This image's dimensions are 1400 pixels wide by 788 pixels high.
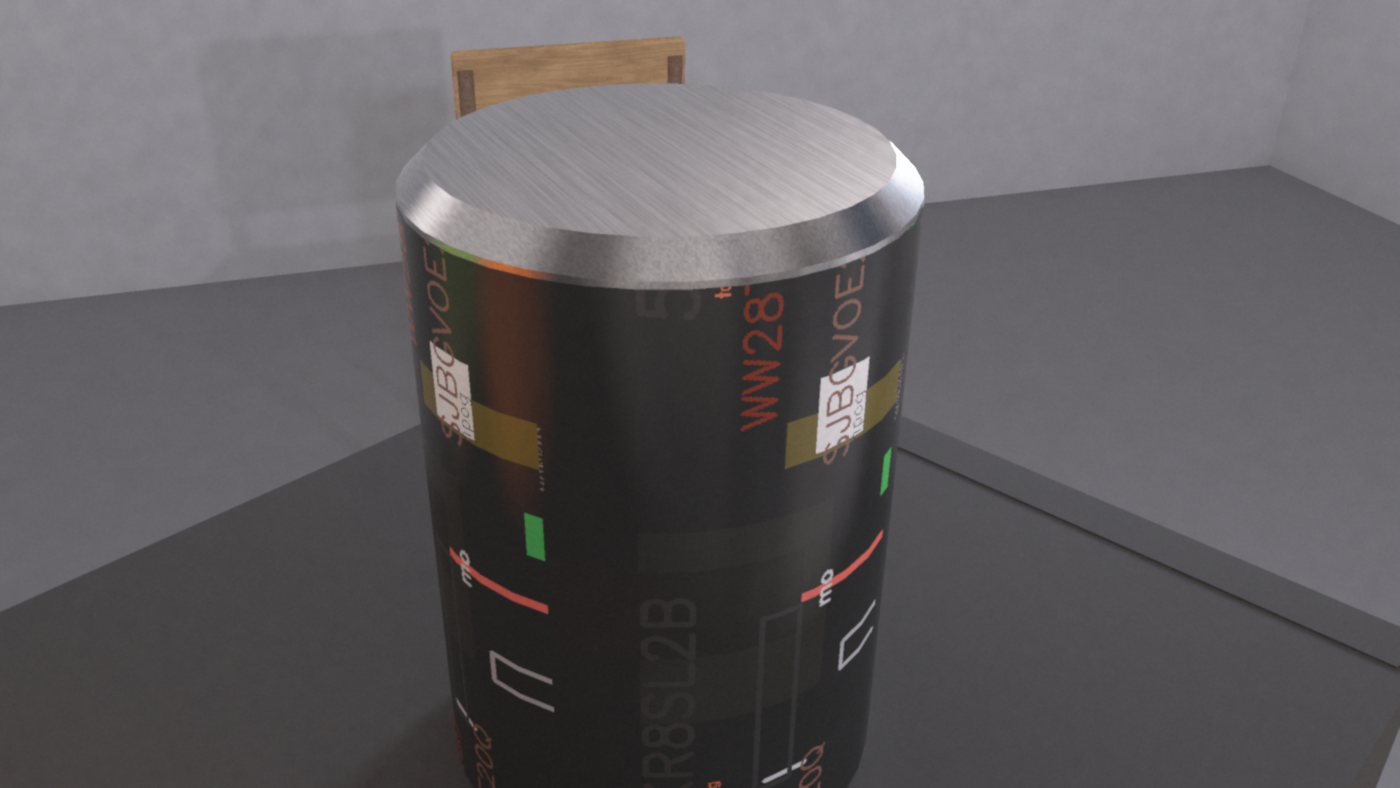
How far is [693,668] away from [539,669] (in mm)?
23

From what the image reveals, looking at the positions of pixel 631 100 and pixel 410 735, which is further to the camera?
pixel 410 735

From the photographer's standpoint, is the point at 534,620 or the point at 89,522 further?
the point at 89,522

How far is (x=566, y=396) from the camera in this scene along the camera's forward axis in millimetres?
153

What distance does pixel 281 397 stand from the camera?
278.7 cm

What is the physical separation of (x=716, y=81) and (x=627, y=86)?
3407 mm

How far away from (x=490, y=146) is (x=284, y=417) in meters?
2.687

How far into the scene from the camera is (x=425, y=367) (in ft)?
0.557

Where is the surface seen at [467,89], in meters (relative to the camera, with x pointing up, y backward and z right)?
(0.528, -2.143, -0.403)

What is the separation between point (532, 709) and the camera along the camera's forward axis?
0.599 ft

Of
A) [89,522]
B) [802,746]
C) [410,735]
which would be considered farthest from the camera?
[89,522]

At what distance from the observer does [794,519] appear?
0.166 m

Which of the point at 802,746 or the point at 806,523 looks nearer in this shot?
the point at 806,523

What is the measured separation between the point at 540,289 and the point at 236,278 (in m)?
3.433

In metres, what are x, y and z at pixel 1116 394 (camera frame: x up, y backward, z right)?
(-0.001, -2.850, 0.960)

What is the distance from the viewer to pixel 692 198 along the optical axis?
156 mm

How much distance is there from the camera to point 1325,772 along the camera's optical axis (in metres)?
0.220

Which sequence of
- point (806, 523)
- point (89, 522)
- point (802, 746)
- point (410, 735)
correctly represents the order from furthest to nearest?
1. point (89, 522)
2. point (410, 735)
3. point (802, 746)
4. point (806, 523)

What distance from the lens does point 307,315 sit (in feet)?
10.348

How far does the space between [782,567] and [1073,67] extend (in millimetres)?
3998

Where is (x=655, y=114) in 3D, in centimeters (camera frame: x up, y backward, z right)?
(4.2, -18.7, -0.7)

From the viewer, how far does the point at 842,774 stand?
0.671 ft

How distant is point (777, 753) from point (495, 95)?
2.105m
